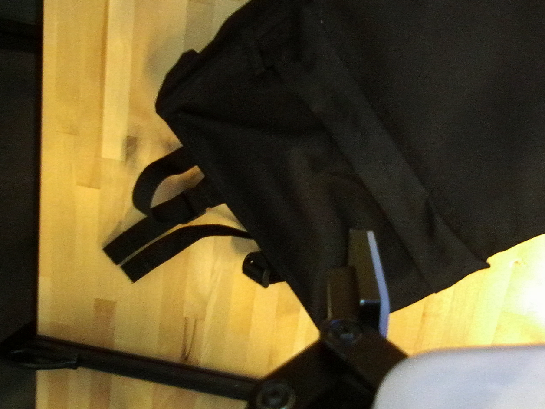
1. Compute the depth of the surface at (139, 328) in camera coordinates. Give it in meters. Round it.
about 0.59 meters
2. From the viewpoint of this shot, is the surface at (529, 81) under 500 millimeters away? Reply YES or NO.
YES
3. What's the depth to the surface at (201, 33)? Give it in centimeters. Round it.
about 50 centimeters
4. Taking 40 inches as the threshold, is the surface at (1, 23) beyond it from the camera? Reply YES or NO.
NO
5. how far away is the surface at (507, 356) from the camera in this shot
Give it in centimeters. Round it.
about 7 centimeters
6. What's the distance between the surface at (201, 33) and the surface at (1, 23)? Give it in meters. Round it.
about 0.31 meters
